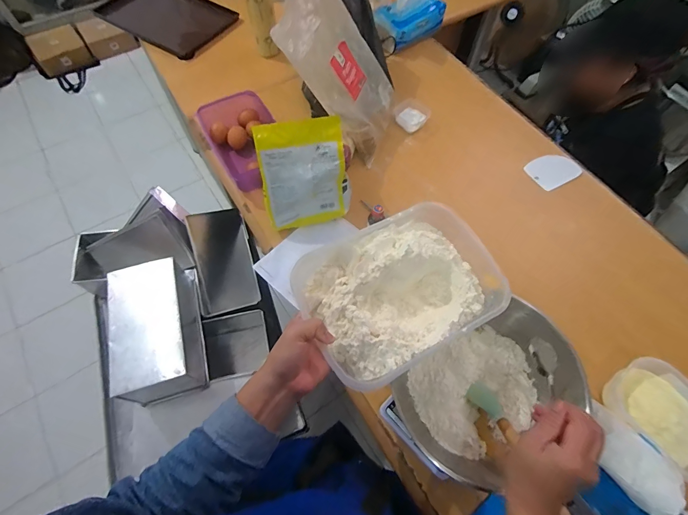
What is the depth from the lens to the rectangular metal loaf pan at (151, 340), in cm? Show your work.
Opposite edges: (157, 260), (157, 401)
Physical span across the line of sight ≈ 28.1 cm
Apparent span = 401 − 260 = 141 px
Focal length ≈ 350 px
Distance from the camera = focal length × physical span ÷ apparent span = 350 × 28.1 ÷ 141 = 69.8 cm
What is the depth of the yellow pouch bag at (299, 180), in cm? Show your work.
Opposite edges: (295, 120), (311, 225)
Physical span across the line of sight ≈ 20.1 cm
Apparent span = √((311 − 295)² + (225 − 120)²) = 106 px
Distance from the camera = focal length × physical span ÷ apparent span = 350 × 20.1 ÷ 106 = 66.4 cm
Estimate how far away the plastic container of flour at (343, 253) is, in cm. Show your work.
Opposite edges: (323, 354), (489, 251)
Physical span across the line of sight ≈ 25.1 cm
Apparent span = √((489 − 323)² + (354 − 251)²) = 195 px
Distance from the camera = focal length × physical span ÷ apparent span = 350 × 25.1 ÷ 195 = 45.1 cm
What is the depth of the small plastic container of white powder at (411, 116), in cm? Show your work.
Opposite edges: (396, 105), (423, 125)
Physical span across the line of sight ≈ 8.6 cm
Apparent span = √((423 − 396)² + (125 − 105)²) = 34 px
Distance from the camera = focal length × physical span ÷ apparent span = 350 × 8.6 ÷ 34 = 88.5 cm
